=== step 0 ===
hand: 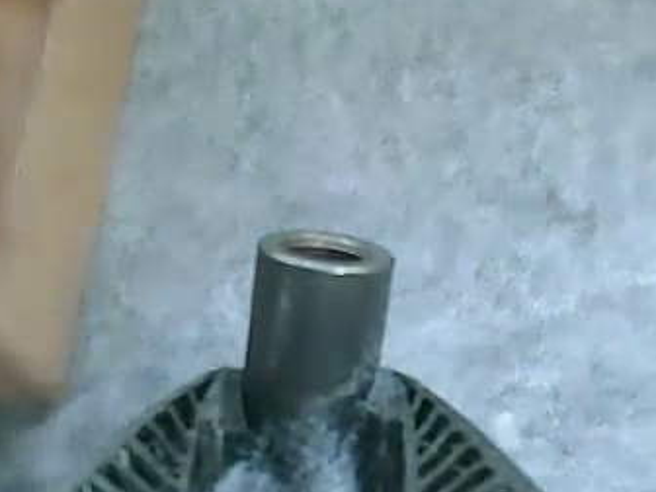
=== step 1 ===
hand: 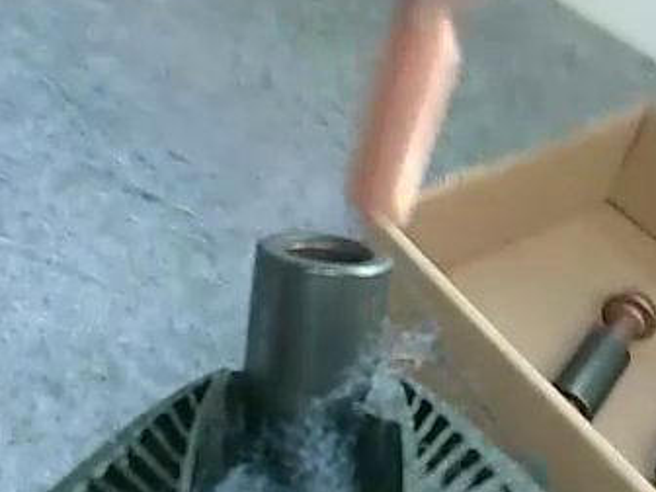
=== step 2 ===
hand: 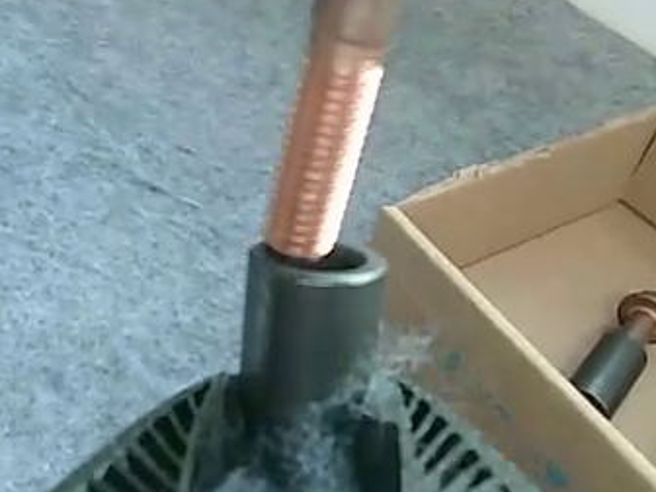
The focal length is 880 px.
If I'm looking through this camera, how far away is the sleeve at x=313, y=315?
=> 0.107 m
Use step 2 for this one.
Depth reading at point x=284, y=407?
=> 0.112 m
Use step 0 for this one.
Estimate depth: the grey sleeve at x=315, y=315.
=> 0.108 m
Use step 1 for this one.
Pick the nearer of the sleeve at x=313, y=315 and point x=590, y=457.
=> the sleeve at x=313, y=315
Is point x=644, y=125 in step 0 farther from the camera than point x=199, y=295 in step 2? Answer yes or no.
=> no
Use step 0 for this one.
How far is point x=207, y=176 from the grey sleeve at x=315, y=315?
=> 0.145 m
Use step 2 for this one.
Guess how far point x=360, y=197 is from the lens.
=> 0.355 m
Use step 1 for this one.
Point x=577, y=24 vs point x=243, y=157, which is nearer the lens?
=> point x=243, y=157
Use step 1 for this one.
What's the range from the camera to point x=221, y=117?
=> 0.387 m
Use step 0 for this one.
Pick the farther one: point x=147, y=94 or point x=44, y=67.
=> point x=147, y=94
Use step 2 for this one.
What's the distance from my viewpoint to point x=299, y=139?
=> 0.111 m
